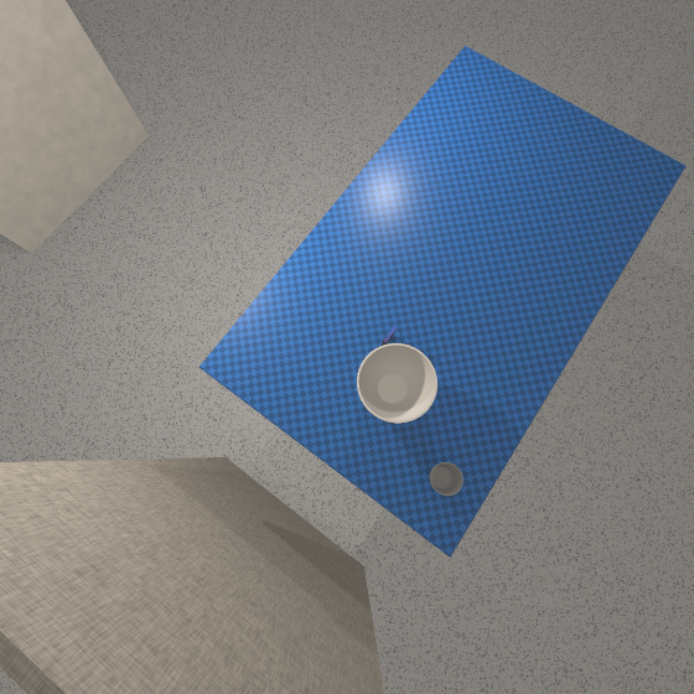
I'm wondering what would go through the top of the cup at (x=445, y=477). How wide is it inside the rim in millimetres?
66 mm
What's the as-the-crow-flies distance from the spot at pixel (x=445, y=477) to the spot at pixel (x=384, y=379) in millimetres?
262 mm
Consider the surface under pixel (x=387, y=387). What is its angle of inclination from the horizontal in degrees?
0 deg
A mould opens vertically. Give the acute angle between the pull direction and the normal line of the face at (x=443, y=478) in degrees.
1 deg
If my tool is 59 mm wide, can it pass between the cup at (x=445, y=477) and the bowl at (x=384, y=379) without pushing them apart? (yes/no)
yes
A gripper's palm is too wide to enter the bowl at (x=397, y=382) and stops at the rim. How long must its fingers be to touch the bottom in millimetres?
93 mm
